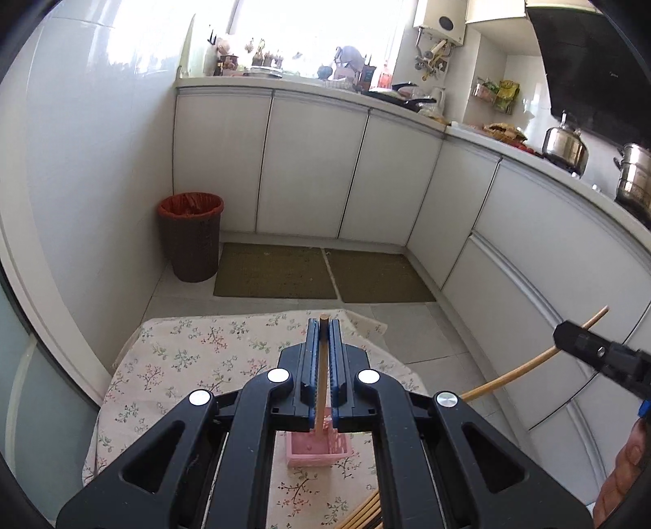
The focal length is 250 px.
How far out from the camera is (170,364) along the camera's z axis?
0.363 meters

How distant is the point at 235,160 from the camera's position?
2.995ft

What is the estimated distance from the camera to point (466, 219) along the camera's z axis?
2.931 feet

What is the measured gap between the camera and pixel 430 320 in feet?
3.300

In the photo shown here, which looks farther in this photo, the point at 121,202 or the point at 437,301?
the point at 437,301

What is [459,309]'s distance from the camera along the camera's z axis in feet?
3.015

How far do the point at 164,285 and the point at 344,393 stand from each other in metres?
1.010

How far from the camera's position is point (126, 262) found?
57.9 centimetres

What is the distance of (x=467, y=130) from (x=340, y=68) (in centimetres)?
80.6

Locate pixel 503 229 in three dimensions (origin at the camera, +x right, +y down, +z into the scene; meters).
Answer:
(0.623, -0.129, 0.714)

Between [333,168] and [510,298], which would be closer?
[510,298]

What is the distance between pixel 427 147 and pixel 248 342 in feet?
3.611

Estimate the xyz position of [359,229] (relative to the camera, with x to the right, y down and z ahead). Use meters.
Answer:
(0.167, -0.183, 1.238)

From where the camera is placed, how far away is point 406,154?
3.370 feet

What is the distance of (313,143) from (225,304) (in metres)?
0.716

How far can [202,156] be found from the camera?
0.868 meters

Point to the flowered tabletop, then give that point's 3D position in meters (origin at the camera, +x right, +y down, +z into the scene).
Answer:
(183, 358), at (-0.258, 0.168, 0.381)

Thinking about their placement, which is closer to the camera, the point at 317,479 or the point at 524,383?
the point at 317,479

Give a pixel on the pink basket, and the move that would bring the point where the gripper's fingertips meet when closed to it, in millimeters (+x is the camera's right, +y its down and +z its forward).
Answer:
(318,447), offset (-10, 239, 179)

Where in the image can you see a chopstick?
(322, 366)
